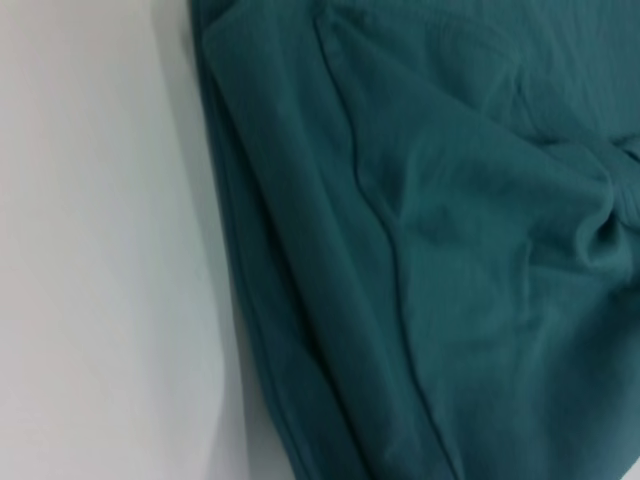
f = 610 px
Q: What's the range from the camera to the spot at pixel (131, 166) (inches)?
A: ~7.2 inches
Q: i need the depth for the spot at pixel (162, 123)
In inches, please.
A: ~7.5 inches
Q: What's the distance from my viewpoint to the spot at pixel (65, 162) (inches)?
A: ~6.7 inches
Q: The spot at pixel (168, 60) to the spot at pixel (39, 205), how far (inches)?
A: ~2.5 inches
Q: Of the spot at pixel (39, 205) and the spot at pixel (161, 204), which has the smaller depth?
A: the spot at pixel (39, 205)
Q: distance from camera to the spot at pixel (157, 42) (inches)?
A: ~7.6 inches
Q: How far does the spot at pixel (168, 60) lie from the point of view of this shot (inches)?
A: ~7.7 inches
